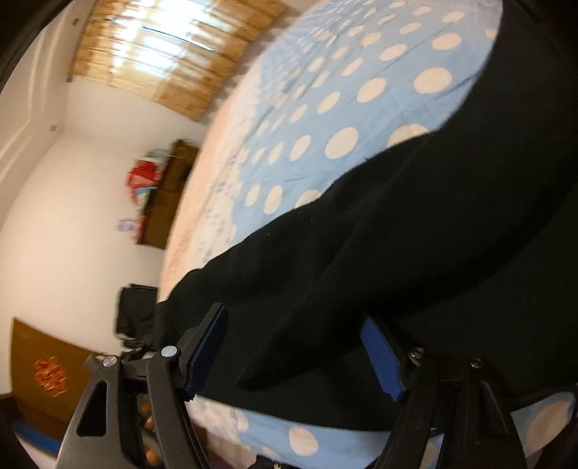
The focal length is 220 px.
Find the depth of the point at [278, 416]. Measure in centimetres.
The depth is 12.7 cm.
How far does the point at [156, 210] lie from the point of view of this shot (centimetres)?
166.3 cm or so.
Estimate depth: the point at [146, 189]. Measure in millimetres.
Maybe 1909 mm.
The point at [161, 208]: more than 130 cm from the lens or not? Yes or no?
Yes.
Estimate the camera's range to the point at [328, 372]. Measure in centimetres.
I'd say 11.1 cm.
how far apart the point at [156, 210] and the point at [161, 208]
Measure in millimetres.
~53 mm
